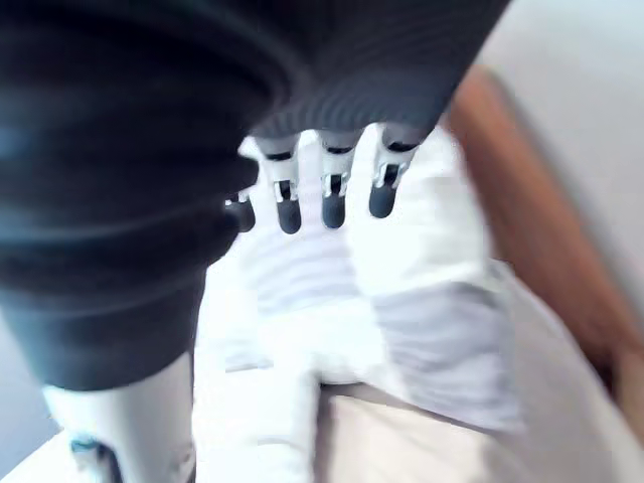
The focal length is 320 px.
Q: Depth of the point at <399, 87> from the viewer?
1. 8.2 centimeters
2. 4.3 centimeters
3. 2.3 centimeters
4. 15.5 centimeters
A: 1. 8.2 centimeters
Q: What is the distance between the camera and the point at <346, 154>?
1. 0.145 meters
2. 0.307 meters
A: 1. 0.145 meters
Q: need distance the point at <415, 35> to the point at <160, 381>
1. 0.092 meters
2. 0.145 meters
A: 1. 0.092 meters
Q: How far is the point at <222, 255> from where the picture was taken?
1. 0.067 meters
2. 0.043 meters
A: 1. 0.067 meters
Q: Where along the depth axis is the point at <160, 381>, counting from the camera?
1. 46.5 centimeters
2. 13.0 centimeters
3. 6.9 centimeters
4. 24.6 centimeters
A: 3. 6.9 centimeters
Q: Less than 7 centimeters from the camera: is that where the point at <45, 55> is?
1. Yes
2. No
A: 1. Yes
